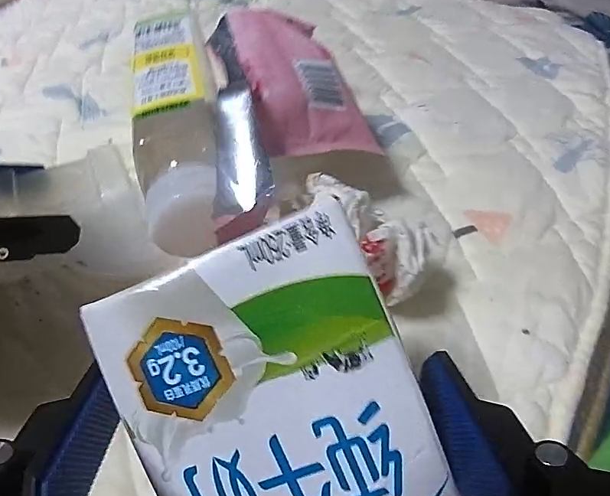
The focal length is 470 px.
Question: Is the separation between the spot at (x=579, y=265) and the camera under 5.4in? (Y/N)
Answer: N

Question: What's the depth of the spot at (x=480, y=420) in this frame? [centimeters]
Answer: 8.7

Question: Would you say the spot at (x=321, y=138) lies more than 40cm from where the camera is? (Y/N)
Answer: N

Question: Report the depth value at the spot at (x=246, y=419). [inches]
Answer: 3.6

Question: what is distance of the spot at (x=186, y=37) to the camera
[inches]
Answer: 9.1

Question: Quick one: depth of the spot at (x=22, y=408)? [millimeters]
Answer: 174

